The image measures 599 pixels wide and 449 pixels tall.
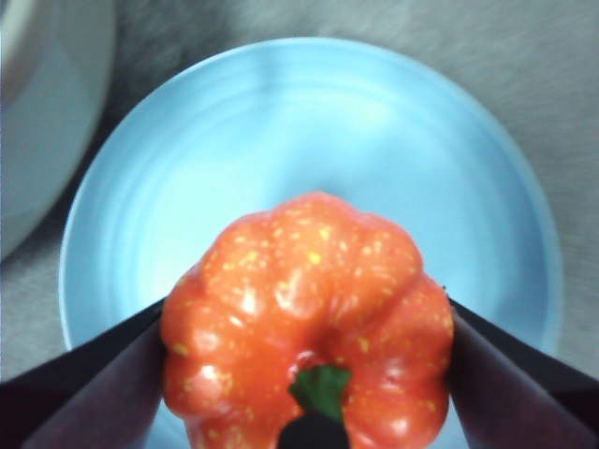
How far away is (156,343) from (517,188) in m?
0.158

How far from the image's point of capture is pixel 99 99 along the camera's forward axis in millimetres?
166

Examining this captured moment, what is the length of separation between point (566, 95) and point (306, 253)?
0.190m

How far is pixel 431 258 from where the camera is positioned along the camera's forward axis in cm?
19.9

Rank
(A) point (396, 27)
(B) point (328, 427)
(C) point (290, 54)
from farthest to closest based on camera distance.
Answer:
(A) point (396, 27), (C) point (290, 54), (B) point (328, 427)

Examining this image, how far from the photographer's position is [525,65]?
8.43 inches

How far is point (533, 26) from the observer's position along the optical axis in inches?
8.53

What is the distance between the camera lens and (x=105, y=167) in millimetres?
177

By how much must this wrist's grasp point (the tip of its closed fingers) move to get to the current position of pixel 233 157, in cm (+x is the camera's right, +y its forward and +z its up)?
(-3.5, 6.5, 5.7)

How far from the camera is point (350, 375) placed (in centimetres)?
9.3

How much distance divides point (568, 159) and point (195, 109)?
182 mm

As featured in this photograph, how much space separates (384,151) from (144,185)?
0.367 feet

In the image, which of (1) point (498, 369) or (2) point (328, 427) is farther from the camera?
(1) point (498, 369)

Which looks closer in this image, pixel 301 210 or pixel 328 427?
pixel 328 427

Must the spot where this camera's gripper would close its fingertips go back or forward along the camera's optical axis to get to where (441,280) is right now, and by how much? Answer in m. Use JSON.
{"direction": "forward", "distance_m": 0.064}

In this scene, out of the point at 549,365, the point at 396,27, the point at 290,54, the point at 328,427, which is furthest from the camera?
the point at 396,27

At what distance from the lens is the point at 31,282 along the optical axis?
0.195 metres

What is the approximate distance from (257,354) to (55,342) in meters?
0.145

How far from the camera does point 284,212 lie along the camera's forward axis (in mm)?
105

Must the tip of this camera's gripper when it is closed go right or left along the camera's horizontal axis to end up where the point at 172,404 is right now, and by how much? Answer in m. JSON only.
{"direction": "left", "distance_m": 0.031}

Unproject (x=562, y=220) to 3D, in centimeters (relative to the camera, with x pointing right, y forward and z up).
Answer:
(12.5, 20.7, 0.1)

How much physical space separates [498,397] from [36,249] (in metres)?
0.198

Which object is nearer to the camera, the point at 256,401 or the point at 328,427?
the point at 328,427

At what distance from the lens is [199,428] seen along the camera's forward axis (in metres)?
0.097

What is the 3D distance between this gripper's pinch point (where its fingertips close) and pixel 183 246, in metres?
0.085

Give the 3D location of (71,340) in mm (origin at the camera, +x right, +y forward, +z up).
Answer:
(-94, 170, -47)

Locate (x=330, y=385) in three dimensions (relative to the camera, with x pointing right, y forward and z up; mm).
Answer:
(5, 85, -33)
